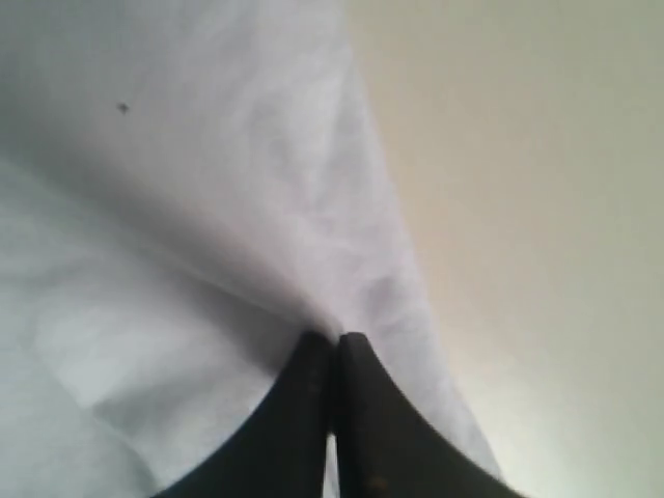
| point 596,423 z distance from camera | 21.2 cm. |
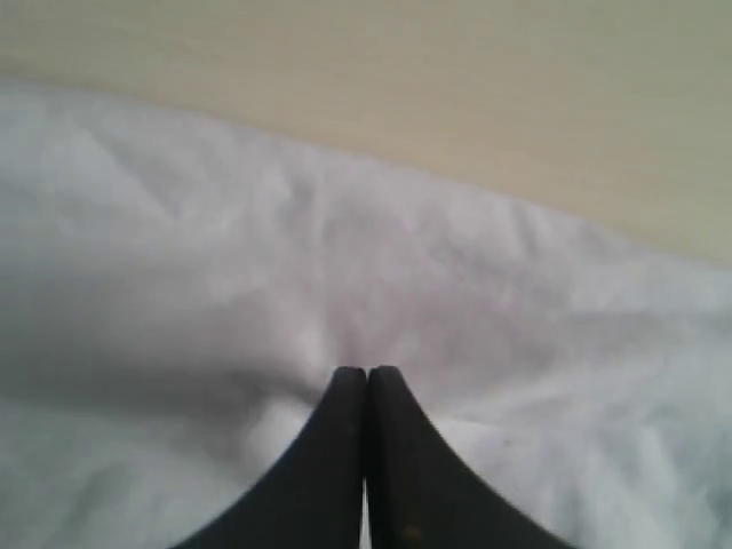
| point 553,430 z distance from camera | 17.8 cm. |
